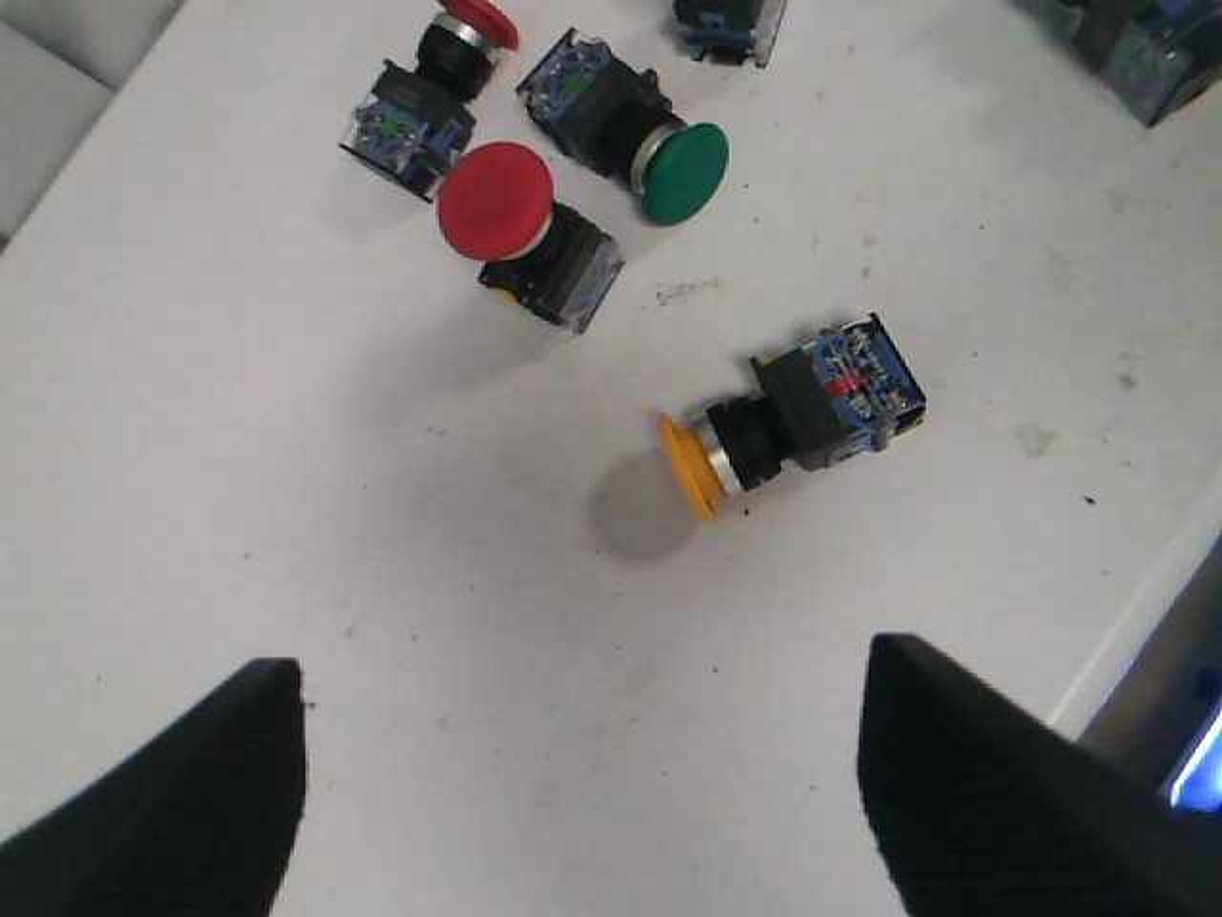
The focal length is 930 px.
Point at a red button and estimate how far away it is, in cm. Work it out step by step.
Position in the image: (493, 205)
Edge pixels: (468, 256), (524, 145)
Apparent size = sqrt((524 - 468)^2 + (256 - 145)^2) = 124 px
Physical size: about 3.7 cm
Depth = focal length * physical size / apparent size = 930 * 3.7 / 124 = 27.8 cm
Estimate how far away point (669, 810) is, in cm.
30.1
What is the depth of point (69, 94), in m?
0.420
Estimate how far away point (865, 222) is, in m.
0.321
